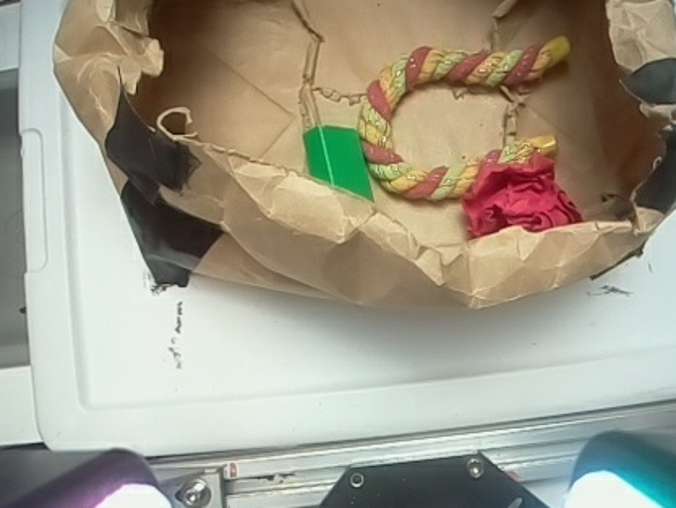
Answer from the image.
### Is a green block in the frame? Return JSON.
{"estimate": true}

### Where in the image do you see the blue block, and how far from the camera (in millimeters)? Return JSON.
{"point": null, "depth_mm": null}

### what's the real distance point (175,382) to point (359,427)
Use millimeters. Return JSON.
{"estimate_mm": 101}

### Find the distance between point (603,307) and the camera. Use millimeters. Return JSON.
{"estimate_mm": 281}

